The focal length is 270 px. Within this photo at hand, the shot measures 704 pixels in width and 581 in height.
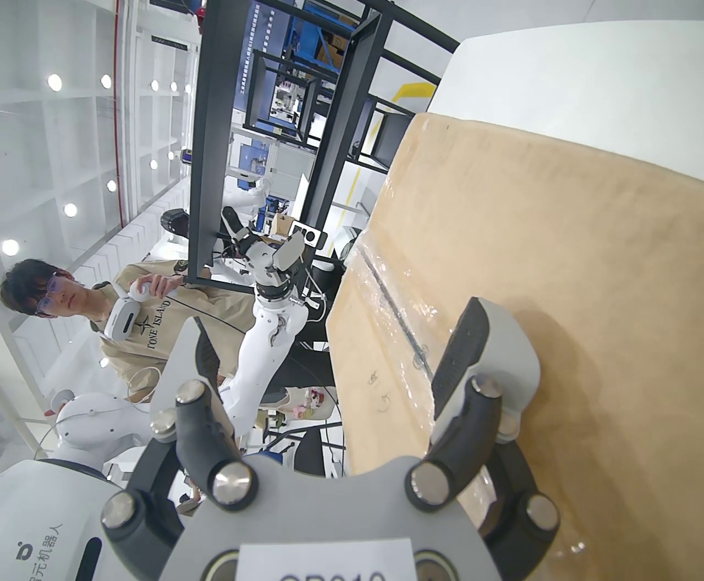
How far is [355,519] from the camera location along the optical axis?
51 mm

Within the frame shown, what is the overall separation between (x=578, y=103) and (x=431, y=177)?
0.212 meters

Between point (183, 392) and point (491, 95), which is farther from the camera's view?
point (491, 95)

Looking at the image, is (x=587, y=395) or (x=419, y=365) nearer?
(x=587, y=395)

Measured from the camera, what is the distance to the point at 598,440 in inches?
3.01

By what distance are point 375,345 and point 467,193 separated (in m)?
0.128

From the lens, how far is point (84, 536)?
309mm

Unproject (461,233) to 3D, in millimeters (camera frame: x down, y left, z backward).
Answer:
(-31, -64, -147)

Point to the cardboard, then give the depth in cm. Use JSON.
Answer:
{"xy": [550, 248], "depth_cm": 10.0}

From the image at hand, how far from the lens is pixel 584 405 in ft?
0.269

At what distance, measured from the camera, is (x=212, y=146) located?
0.650 meters

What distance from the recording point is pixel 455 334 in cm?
9.7

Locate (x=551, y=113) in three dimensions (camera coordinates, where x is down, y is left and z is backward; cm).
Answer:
(-19.1, -22.2, -26.5)

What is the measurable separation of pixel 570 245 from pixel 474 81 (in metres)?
0.447

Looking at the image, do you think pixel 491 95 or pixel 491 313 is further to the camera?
pixel 491 95

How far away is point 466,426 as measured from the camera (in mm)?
66

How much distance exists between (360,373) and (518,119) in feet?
1.161

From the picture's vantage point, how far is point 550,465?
87 mm
